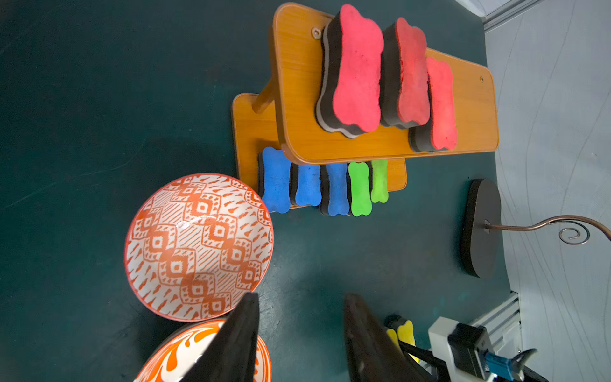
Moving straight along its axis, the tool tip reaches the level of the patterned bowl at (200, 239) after 4 inches.
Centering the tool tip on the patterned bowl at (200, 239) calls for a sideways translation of 4 inches left.
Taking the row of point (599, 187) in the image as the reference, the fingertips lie below it.
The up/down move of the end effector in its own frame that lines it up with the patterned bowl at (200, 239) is 2 inches down.
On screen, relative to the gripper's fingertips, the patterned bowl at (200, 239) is higher.
